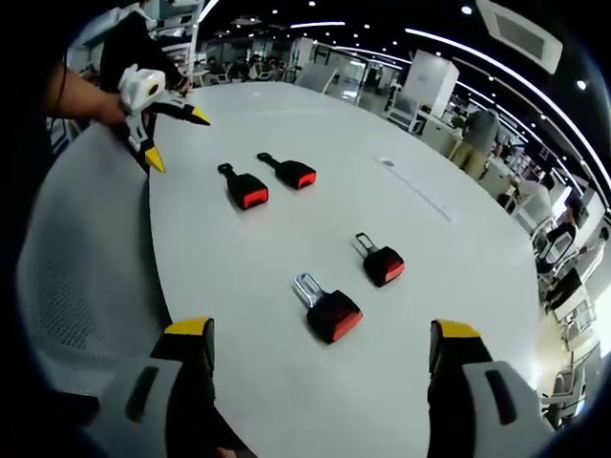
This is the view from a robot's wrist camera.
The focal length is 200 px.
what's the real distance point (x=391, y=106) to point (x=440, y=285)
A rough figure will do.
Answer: 316 centimetres
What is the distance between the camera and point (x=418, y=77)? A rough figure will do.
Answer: Approximately 329 centimetres.
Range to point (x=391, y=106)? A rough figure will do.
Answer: It's about 248 centimetres away.
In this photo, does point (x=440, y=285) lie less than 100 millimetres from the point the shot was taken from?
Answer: no
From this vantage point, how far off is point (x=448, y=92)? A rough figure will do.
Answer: Looks like 309 centimetres.
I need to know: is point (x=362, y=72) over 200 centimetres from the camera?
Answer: yes
